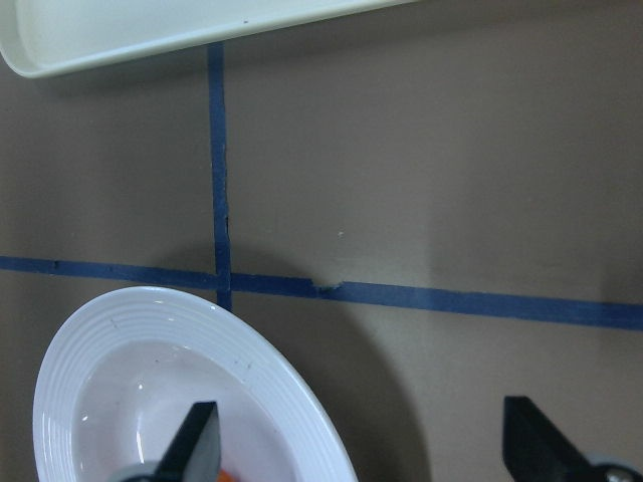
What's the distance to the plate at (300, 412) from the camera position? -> 19.9 cm
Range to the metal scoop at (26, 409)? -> not in frame
